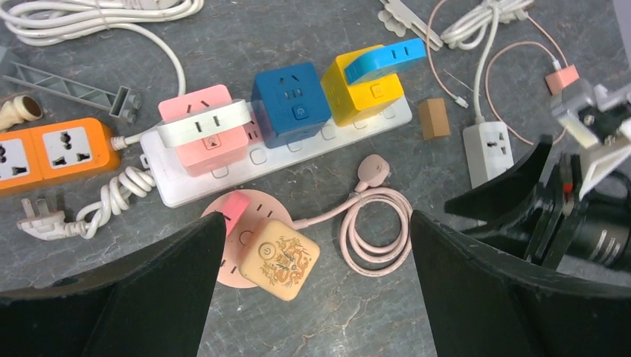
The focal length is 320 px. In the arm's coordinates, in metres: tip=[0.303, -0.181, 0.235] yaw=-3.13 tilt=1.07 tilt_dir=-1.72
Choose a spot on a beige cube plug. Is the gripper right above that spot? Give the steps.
Beige cube plug: pixel (281, 259)
Where the gripper would land: (275, 226)
Offset right in the picture ≈ 0.006 m
Offset up in the picture ≈ -0.028 m
Picture right, in the arm's axes = (cos(yaw), sin(yaw)) = (cos(-3.13), sin(-3.13)) = (-1.000, -0.012)
Picture up, in the arm's axes = (-sin(yaw), cos(yaw)) = (0.012, -1.000)
Move = offset right × picture right + offset up × picture up = 0.006 × (-1.000, -0.012) + (-0.028) × (0.012, -1.000) = (-0.006, 0.028) m
Goal = tip + move = (0.303, -0.181) + (-0.006, 0.028) = (0.297, -0.153) m
Distance to move = √((-0.006)² + 0.028²) = 0.029 m
Lined up (within 0.02 m)? 0.029 ≥ 0.02, so no
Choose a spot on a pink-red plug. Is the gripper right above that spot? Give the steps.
Pink-red plug: pixel (235, 209)
Where the gripper would land: (275, 226)
Offset right in the picture ≈ -0.034 m
Offset up in the picture ≈ 0.014 m
Picture right, in the arm's axes = (cos(yaw), sin(yaw)) = (cos(-3.13), sin(-3.13)) = (-1.000, -0.012)
Picture up, in the arm's axes = (-sin(yaw), cos(yaw)) = (0.012, -1.000)
Move = offset right × picture right + offset up × picture up = -0.034 × (-1.000, -0.012) + 0.014 × (0.012, -1.000) = (0.034, -0.014) m
Goal = tip + move = (0.303, -0.181) + (0.034, -0.014) = (0.337, -0.195) m
Distance to move = √(0.034² + (-0.014)²) = 0.037 m
Lined up (within 0.02 m)? 0.037 ≥ 0.02, so no
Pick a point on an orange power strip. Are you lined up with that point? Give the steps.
Orange power strip: pixel (52, 152)
Where the gripper would land: (275, 226)
Offset right in the picture ≈ -0.196 m
Offset up in the picture ≈ 0.067 m
Picture right, in the arm's axes = (cos(yaw), sin(yaw)) = (cos(-3.13), sin(-3.13)) = (-1.000, -0.012)
Picture up, in the arm's axes = (-sin(yaw), cos(yaw)) = (0.012, -1.000)
Move = offset right × picture right + offset up × picture up = -0.196 × (-1.000, -0.012) + 0.067 × (0.012, -1.000) = (0.197, -0.065) m
Goal = tip + move = (0.303, -0.181) + (0.197, -0.065) = (0.500, -0.246) m
Distance to move = √(0.197² + (-0.065)²) = 0.207 m
Lined up (within 0.02 m)? 0.207 ≥ 0.02, so no
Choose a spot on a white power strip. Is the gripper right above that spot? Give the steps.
White power strip: pixel (224, 182)
Where the gripper would land: (275, 226)
Offset right in the picture ≈ -0.045 m
Offset up in the picture ≈ 0.046 m
Picture right, in the arm's axes = (cos(yaw), sin(yaw)) = (cos(-3.13), sin(-3.13)) = (-1.000, -0.012)
Picture up, in the arm's axes = (-sin(yaw), cos(yaw)) = (0.012, -1.000)
Move = offset right × picture right + offset up × picture up = -0.045 × (-1.000, -0.012) + 0.046 × (0.012, -1.000) = (0.046, -0.045) m
Goal = tip + move = (0.303, -0.181) + (0.046, -0.045) = (0.349, -0.226) m
Distance to move = √(0.046² + (-0.045)²) = 0.064 m
Lined up (within 0.02 m)? 0.064 ≥ 0.02, so no
